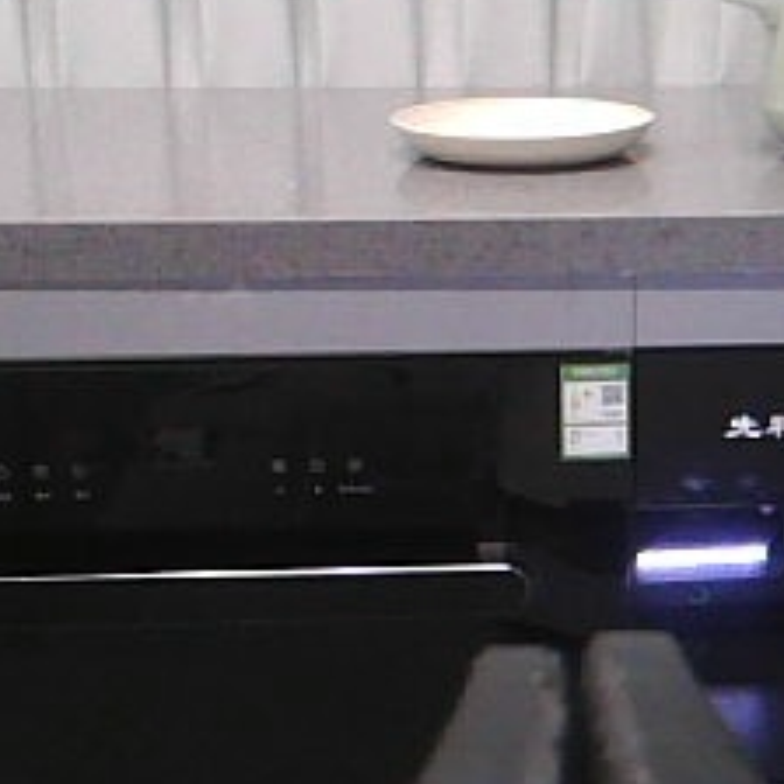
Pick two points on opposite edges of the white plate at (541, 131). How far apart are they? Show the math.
Physical span ≈ 17.0 cm
Edges: (400, 131), (642, 131)
Apparent span = 642 - 400 = 242 px
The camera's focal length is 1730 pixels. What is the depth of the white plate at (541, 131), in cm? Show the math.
Depth = focal length * physical span / apparent span = 1730 * 17.0 / 242 = 121.5 cm
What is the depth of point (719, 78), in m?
1.678
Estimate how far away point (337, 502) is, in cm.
111.7
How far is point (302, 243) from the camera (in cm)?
106.4
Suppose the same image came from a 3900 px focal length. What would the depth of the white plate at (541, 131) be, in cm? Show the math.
Depth = focal length * physical span / apparent span = 3900 * 17.0 / 242 = 274.0 cm
